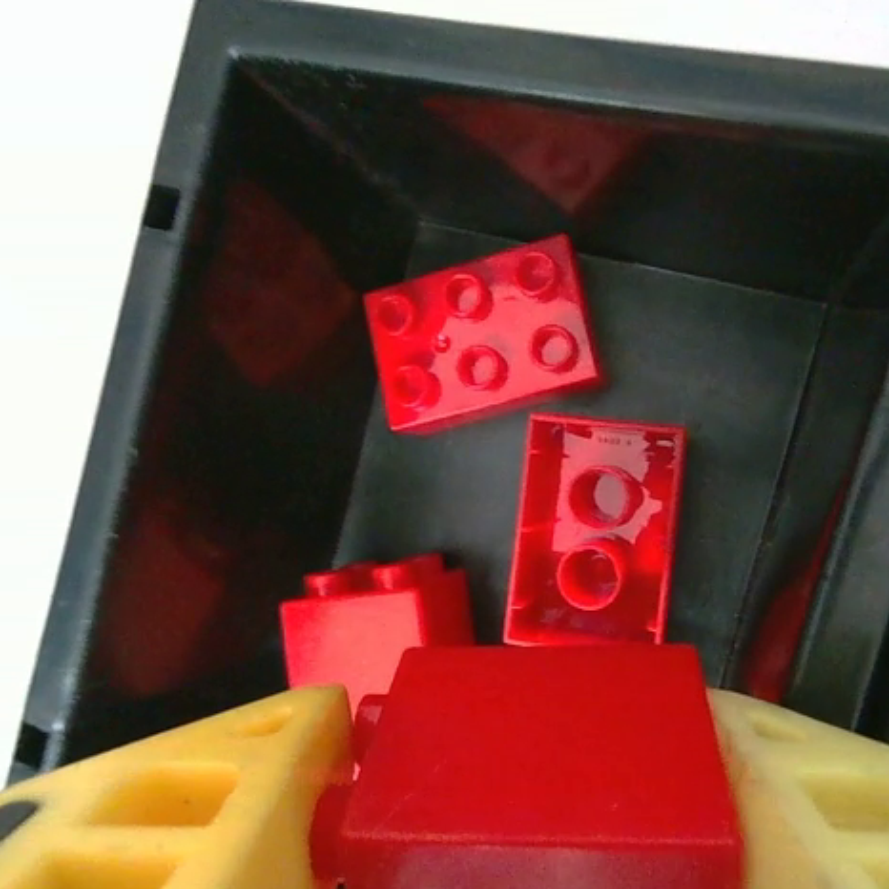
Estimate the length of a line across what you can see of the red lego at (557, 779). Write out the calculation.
Actual size ≈ 3.6 cm
Edges: (353, 779), (727, 779)
Apparent size = 727 - 353 = 374 px
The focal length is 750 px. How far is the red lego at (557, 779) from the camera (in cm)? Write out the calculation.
Depth = focal length × actual size / apparent size = 750 × 3.6 / 374 = 7.2 cm
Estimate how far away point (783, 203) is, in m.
0.12
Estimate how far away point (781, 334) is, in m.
0.16
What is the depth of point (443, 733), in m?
0.08
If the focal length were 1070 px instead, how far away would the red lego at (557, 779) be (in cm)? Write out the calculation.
Depth = focal length × actual size / apparent size = 1070 × 3.6 / 374 = 10.3 cm
